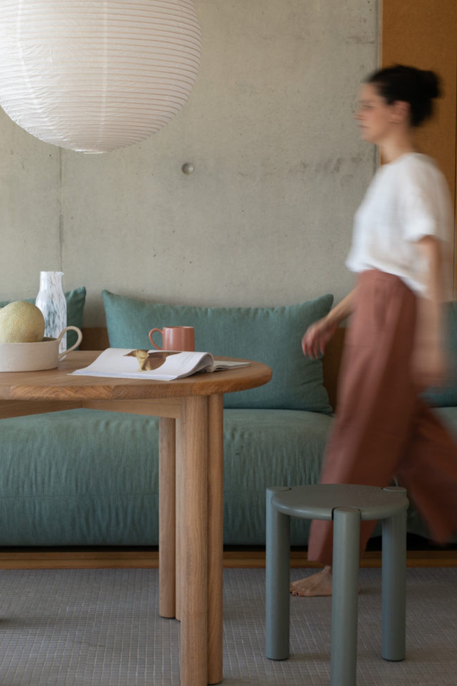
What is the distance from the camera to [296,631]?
7.81 ft

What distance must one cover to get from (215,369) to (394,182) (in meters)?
0.77

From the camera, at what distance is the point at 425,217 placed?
2.26m

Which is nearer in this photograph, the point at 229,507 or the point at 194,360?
the point at 194,360

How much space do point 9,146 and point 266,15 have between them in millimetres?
1262

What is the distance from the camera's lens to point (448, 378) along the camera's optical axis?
3181 millimetres

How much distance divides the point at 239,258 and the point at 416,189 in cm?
158

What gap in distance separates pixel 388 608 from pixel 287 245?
1.97 metres

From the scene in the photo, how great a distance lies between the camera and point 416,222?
2.27 meters

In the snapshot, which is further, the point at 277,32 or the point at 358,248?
the point at 277,32

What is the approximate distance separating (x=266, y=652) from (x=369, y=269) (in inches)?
41.8

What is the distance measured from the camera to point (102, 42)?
1978mm

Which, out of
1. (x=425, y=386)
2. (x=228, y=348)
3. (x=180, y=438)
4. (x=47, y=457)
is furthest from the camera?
(x=228, y=348)

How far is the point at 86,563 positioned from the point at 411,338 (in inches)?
53.7

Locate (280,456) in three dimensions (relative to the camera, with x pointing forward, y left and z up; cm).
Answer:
(284, -17, -37)

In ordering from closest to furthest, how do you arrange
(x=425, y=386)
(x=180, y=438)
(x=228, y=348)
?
(x=180, y=438) → (x=425, y=386) → (x=228, y=348)

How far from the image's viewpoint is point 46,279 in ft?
8.63

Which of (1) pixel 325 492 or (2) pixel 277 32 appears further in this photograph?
(2) pixel 277 32

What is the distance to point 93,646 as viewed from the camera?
2262 millimetres

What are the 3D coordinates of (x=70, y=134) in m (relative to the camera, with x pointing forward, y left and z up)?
(2.14, 0.40, 0.53)

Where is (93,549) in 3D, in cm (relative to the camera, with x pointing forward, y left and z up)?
(296, 47, -71)

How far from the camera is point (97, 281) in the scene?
3.78 meters

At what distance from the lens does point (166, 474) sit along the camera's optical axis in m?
2.43
